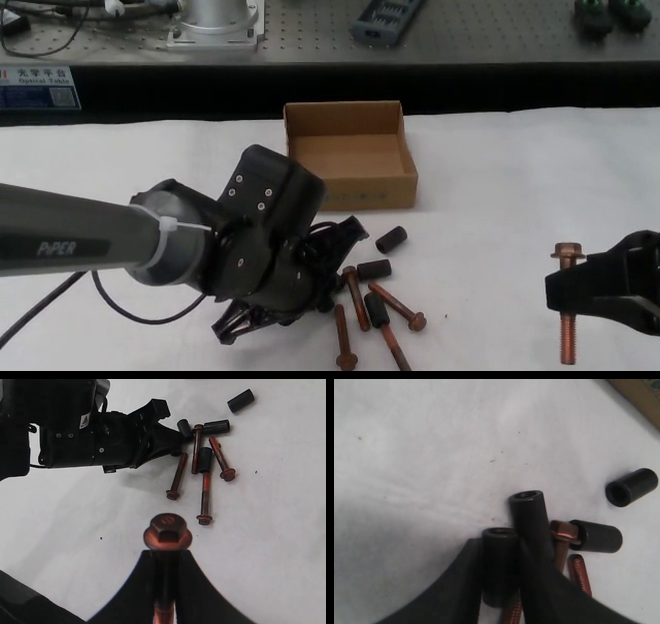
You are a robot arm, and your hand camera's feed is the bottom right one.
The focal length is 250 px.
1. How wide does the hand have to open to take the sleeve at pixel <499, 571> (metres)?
roughly 0.014 m
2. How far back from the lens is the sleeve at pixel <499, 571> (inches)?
roughly 4.1 in
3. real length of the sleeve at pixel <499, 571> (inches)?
roughly 1.3 in
